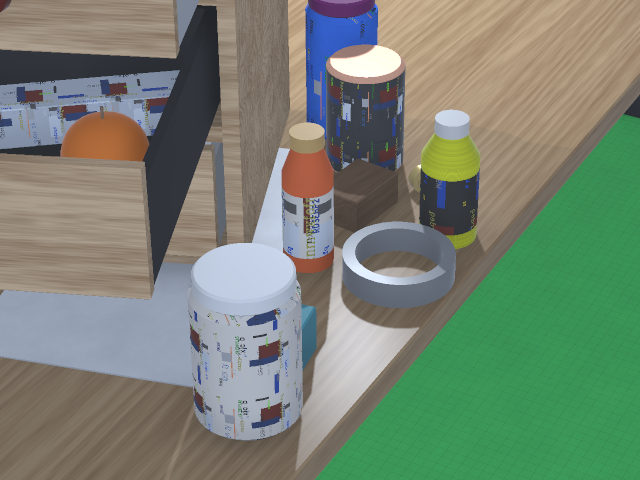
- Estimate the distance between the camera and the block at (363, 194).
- 1.51 metres
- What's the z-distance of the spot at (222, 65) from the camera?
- 1.36 metres
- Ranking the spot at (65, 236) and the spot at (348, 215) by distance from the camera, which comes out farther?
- the spot at (348, 215)
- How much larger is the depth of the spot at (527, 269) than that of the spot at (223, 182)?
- 1.11 metres
